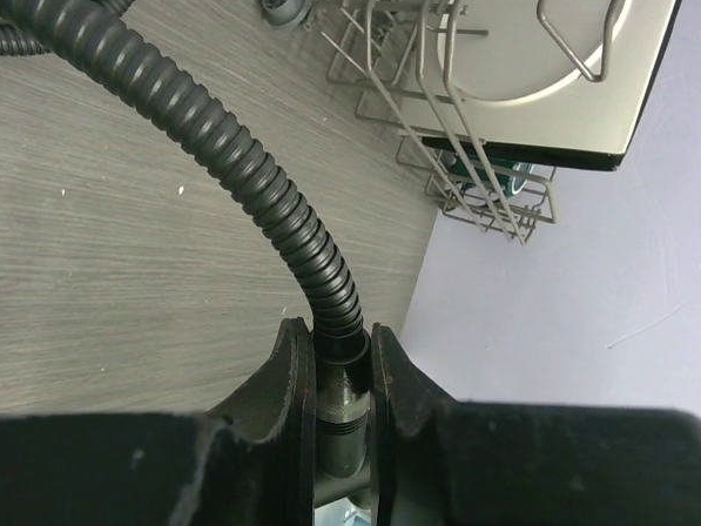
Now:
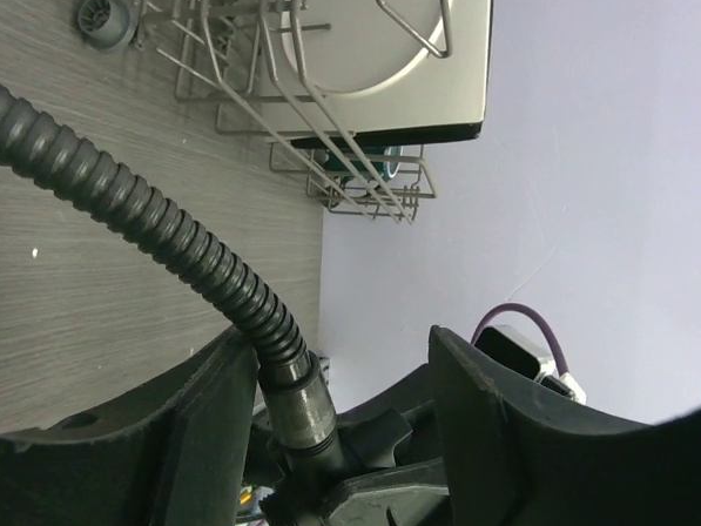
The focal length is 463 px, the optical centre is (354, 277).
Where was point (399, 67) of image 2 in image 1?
[547, 84]
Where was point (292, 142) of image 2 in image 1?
[423, 139]
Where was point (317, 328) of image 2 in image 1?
[403, 322]
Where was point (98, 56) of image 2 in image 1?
[270, 31]
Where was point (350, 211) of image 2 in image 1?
[464, 218]
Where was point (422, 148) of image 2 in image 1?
[554, 171]
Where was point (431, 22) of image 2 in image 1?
[591, 44]
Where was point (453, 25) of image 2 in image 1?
[614, 49]
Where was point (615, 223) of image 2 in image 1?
out of view
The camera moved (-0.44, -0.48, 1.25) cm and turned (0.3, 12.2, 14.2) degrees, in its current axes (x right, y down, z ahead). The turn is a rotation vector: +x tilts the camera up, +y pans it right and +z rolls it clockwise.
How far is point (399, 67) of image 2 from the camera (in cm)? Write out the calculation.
In image 1: (547, 84)
Lens distortion: small
With the camera's turn undone = (547, 84) rotated by (-0.3, -12.2, -14.2) degrees = (391, 69)
Disparity in x = 391 − 399 = -8 px, too small to triangulate
Depth ≈ 36.9 cm
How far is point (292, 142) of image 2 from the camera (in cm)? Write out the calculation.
In image 1: (423, 139)
Lens distortion: small
With the camera's turn undone = (423, 139) rotated by (-0.3, -12.2, -14.2) degrees = (289, 141)
Disparity in x = 289 − 292 = -3 px, too small to triangulate
Depth ≈ 45.6 cm
